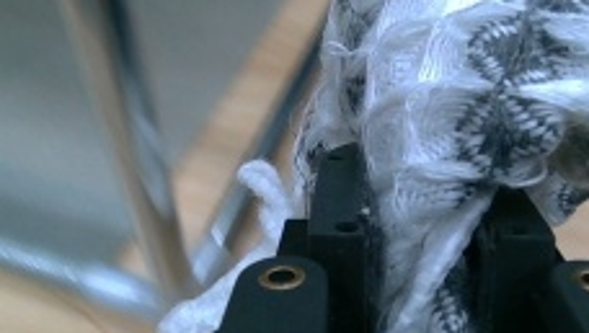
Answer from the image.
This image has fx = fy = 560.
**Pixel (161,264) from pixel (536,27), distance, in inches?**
~5 in

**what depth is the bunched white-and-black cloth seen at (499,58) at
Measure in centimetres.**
~7 cm

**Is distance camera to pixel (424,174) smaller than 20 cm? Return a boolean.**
true

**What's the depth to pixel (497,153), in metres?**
~0.08 m

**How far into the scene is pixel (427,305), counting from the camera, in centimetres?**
~8 cm

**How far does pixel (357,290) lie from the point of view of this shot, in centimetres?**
~8 cm

